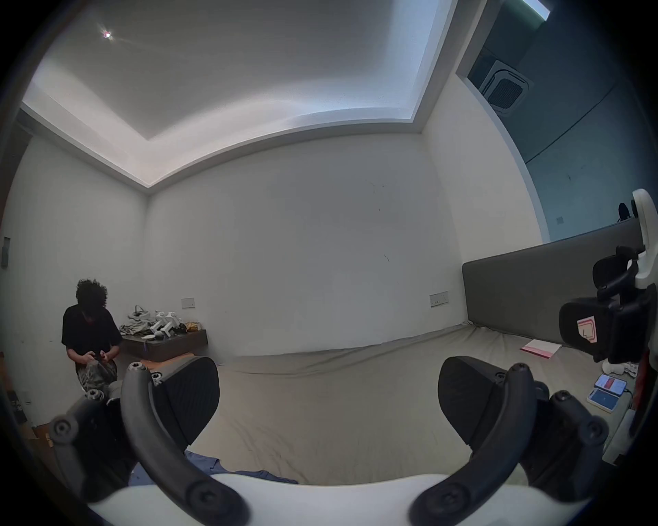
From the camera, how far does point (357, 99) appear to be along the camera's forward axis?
1525mm

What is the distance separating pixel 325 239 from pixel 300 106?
1448mm

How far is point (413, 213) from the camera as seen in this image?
149.1cm

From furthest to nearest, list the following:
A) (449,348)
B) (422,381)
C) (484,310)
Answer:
(484,310)
(449,348)
(422,381)

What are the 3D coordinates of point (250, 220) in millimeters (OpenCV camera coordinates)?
(-669, -372, 1547)

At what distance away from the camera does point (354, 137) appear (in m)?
1.60

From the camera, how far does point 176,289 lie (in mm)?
1511

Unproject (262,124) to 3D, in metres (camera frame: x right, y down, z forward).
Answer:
(-0.665, -1.391, 1.549)

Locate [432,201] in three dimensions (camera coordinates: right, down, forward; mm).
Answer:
(904, -550, 1496)

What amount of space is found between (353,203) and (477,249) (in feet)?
3.47

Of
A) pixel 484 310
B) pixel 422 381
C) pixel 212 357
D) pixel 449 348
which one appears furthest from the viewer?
pixel 212 357

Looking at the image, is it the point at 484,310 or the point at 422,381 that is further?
the point at 484,310

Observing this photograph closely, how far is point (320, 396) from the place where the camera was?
0.76 meters

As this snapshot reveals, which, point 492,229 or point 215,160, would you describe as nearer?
point 492,229

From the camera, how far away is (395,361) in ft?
3.33

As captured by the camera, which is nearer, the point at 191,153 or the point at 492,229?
the point at 492,229

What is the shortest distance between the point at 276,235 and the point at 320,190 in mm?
528

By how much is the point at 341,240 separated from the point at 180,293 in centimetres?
159.2

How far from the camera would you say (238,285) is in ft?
4.88

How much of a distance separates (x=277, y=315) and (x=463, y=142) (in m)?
1.97

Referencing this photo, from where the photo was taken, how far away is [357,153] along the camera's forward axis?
1.58 metres

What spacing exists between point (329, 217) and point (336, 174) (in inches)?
16.33

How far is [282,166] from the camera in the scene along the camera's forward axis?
5.232 ft
